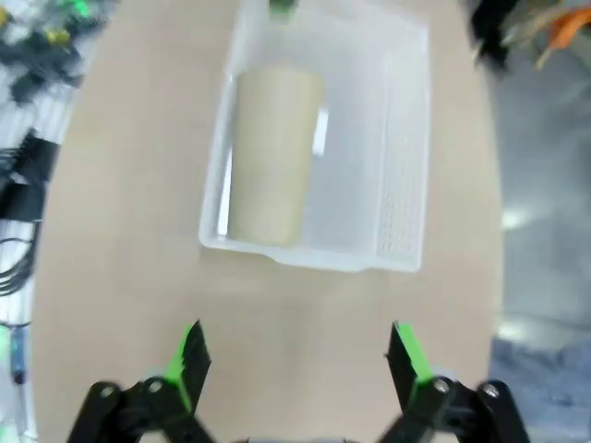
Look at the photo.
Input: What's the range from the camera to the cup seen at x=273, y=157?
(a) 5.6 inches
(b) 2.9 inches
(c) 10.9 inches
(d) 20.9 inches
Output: (c)
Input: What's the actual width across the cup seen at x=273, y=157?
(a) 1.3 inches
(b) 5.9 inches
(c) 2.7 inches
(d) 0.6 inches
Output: (c)
